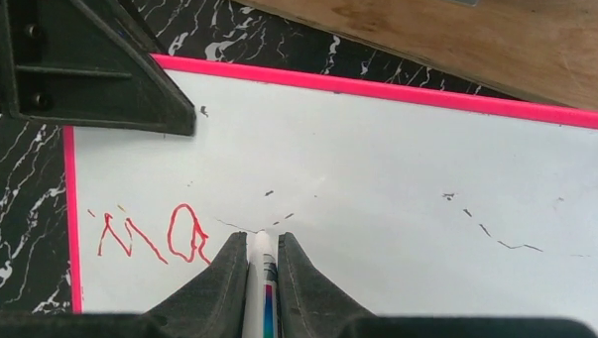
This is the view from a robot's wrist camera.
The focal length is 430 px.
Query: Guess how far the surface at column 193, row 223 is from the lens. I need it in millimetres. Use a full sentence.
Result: The estimated depth of the surface at column 193, row 223 from the camera is 204 millimetres.
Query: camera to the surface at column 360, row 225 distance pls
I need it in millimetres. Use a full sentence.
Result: Seen from the camera, the surface at column 360, row 225 lies at a depth of 186 millimetres.
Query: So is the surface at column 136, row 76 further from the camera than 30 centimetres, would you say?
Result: no
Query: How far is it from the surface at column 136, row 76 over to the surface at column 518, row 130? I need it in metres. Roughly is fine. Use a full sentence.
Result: The 3D distance between the surface at column 136, row 76 and the surface at column 518, row 130 comes to 0.16 metres.
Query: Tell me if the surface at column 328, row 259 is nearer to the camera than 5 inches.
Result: no
